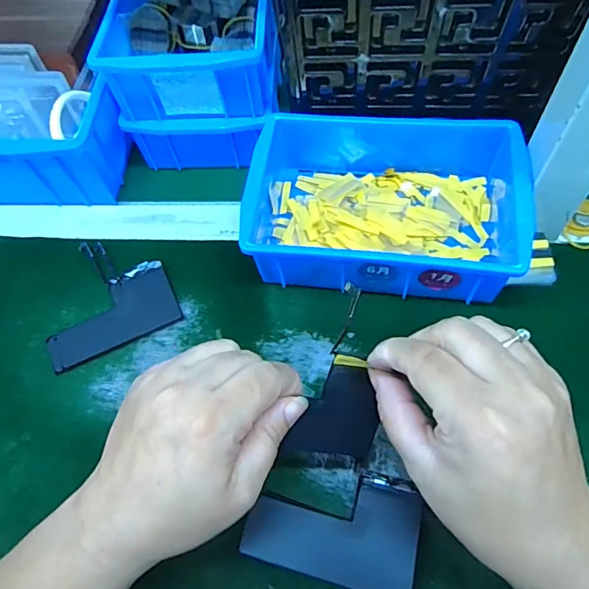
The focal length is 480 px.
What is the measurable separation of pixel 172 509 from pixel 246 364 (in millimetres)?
69

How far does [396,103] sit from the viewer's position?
1.271ft

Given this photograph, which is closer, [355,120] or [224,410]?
[224,410]

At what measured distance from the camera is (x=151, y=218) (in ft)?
1.449

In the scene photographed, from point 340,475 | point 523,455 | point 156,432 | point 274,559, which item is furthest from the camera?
point 340,475

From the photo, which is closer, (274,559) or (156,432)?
(156,432)

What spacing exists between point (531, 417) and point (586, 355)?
0.677 feet

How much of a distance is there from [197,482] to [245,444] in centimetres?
3.0

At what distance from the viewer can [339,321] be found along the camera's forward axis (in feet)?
1.231

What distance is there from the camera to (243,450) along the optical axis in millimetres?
222

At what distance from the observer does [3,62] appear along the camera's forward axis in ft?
1.455

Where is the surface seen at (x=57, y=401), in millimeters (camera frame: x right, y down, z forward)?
(-176, 80, 360)

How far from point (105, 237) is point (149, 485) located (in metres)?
0.284

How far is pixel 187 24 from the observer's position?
40.8cm

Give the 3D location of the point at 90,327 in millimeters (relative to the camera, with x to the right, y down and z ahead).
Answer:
(-163, 26, 387)

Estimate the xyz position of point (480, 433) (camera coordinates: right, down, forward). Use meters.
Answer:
(0.070, 0.052, 0.182)

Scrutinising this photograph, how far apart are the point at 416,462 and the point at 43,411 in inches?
10.96

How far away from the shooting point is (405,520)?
0.271 m

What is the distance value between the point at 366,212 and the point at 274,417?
22.0 centimetres

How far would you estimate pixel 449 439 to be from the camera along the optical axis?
19.3cm

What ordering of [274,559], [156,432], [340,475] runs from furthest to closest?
1. [340,475]
2. [274,559]
3. [156,432]

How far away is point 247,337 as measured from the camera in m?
0.377
